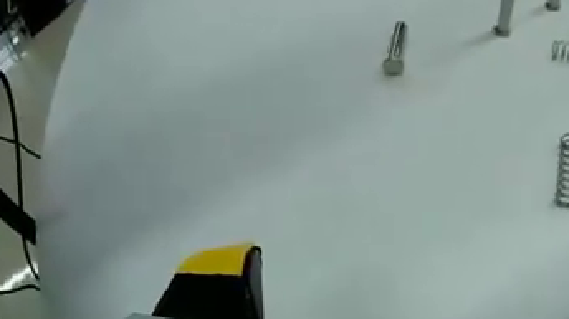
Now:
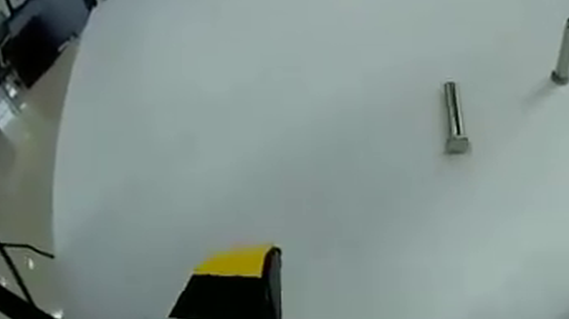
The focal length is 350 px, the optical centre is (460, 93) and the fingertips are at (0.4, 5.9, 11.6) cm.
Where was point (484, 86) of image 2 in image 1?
[431, 30]
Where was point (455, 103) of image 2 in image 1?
[401, 37]
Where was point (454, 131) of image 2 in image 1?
[392, 55]
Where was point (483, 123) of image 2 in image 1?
[422, 56]
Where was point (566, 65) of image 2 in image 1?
[507, 19]
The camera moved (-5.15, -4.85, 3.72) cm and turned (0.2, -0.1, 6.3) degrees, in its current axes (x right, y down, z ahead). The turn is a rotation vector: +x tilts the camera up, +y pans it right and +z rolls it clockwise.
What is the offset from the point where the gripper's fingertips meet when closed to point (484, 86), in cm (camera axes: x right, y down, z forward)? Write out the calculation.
Same point in image 1: (431, 30)
Lens distortion: small
Corrected for the turn = (431, 30) rotated by (-0.2, 0.1, -6.3) degrees = (425, 35)
Disparity in x = 425 − 484 = -59 px
Pixels from centre = 425 − 460 = -35 px
Depth = (focal length × move right − pixels from centre × move ahead) ÷ disparity = (350 × (-5.15) − (-35) × 3.72) ÷ (-59) = (-1802.5 − (-130.2)) ÷ (-59) = -1672.3 ÷ (-59) = 28.3 cm
Right of the camera = (x − centre x) × depth ÷ focal length = (484 − 460) × 28.3 ÷ 350 = 1.9 cm
Down from the camera = (y − centre y) × depth ÷ focal length = (86 − 93) × 28.3 ÷ 350 = -0.6 cm
Offset = (right, down, depth) − fingertips = (1.9, -0.6, 28.3) − (0.4, 5.9, 11.6) = (1.5, -6.5, 16.7) cm
Between the fingers? no
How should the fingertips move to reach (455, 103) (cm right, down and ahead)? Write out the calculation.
Same point in image 1: (401, 37)
Lens distortion: small
Corrected for the turn = (401, 37) rotated by (-0.2, 0.1, -6.3) degrees = (396, 45)
Disparity in x = 396 − 455 = -59 px
Pixels from centre = 396 − 460 = -64 px
Depth = (focal length × move right − pixels from centre × move ahead) ÷ disparity = (350 × (-5.15) − (-64) × 3.72) ÷ (-59) = (-1802.5 − (-238.08)) ÷ (-59) = -1564.42 ÷ (-59) = 26.5 cm
Right of the camera = (x − centre x) × depth ÷ focal length = (455 − 460) × 26.5 ÷ 350 = -0.4 cm
Down from the camera = (y − centre y) × depth ÷ focal length = (103 − 93) × 26.5 ÷ 350 = 0.8 cm
Offset = (right, down, depth) − fingertips = (-0.4, 0.8, 26.5) − (0.4, 5.9, 11.6) = (-0.8, -5.1, 14.9) cm
Between the fingers? no
